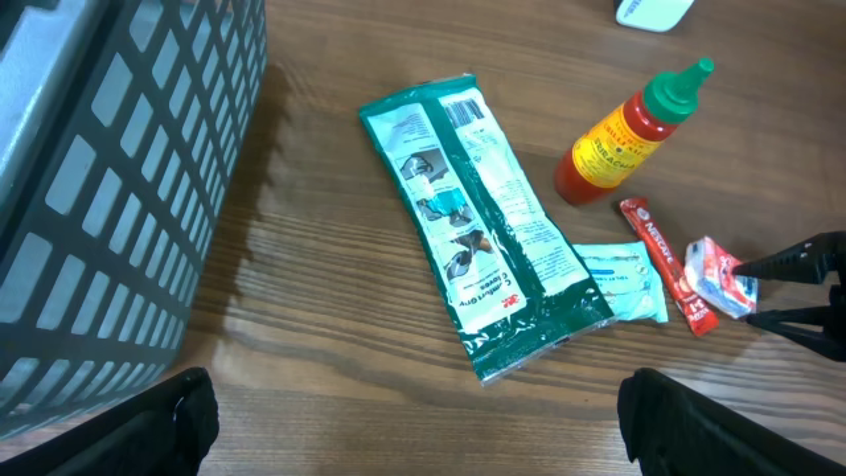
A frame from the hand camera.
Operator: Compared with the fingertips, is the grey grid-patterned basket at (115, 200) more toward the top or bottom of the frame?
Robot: top
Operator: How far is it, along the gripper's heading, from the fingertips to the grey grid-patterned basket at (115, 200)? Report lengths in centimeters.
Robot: around 10.8 centimeters
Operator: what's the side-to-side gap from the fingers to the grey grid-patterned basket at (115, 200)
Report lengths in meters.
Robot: left by 0.138 meters
